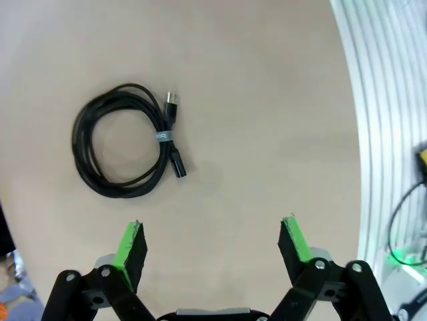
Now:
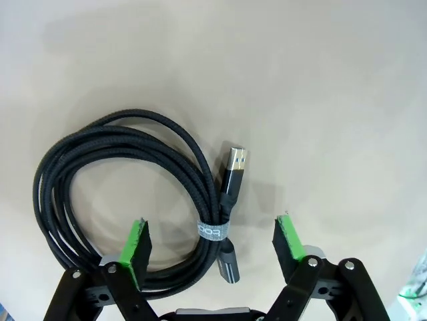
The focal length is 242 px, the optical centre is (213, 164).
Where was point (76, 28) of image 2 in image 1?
[96, 54]
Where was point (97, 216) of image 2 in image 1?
[107, 150]
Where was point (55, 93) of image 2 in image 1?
[87, 86]
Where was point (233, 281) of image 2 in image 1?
[183, 177]
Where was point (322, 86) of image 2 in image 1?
[211, 56]
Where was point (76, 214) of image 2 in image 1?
[95, 152]
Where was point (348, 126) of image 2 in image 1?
[232, 73]
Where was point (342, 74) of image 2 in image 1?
[221, 48]
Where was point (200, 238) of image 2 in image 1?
[160, 148]
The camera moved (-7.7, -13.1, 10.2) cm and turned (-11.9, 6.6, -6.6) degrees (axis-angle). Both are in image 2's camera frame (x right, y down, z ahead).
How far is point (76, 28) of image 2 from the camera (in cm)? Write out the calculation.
Same point in image 1: (96, 54)
Lens distortion: too large to triangulate
Depth by eye ~ 11.4 cm
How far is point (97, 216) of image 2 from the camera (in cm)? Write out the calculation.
Same point in image 1: (107, 150)
Lens distortion: too large to triangulate
Depth by eye ~ 16.0 cm
